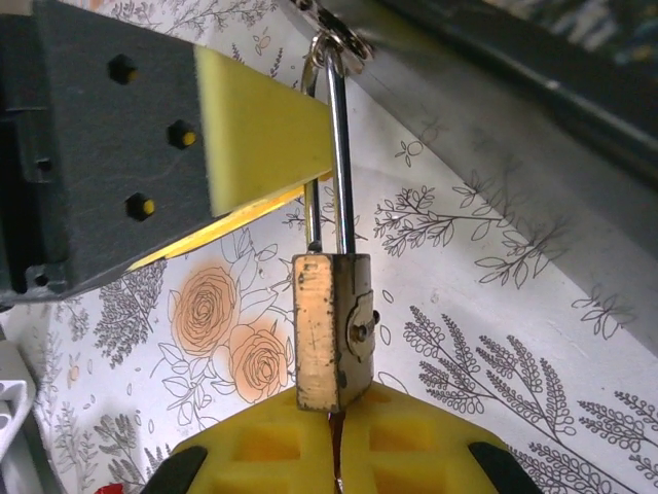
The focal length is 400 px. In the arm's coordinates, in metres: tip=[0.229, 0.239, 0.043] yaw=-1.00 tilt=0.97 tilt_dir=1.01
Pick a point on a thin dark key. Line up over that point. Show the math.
Thin dark key: pixel (334, 422)
Where the gripper would land: (392, 403)
Error right in the image ≈ 0.011 m (measured in the arm's xy plane; from this camera angle, the point appears left of the landing spot)
Error up in the image ≈ -0.005 m
Image right, in the arm's axes = (cos(yaw), sin(yaw)) = (cos(-1.00), sin(-1.00)) = (0.540, -0.841)
Image up, in the arm's axes = (-sin(yaw), cos(yaw)) = (0.841, 0.540)
Move = error right × image right + error up × image up = 0.011 × (0.540, -0.841) + (-0.005) × (0.841, 0.540) = (0.002, -0.012) m
Target = tip + move = (0.229, 0.239) + (0.002, -0.012) = (0.231, 0.227) m
Length of the move = √(0.002² + (-0.012)²) = 0.012 m
Lined up already (within 0.02 m)? 0.012 < 0.02, so yes
